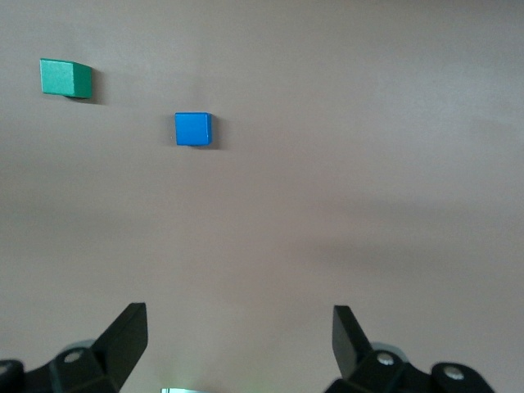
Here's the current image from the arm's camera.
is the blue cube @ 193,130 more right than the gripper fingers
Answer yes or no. no
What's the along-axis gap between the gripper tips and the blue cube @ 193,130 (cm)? roughly 34.6 centimeters
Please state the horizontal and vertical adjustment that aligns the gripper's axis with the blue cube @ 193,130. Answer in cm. 9.5 centimeters left / 12.5 centimeters up
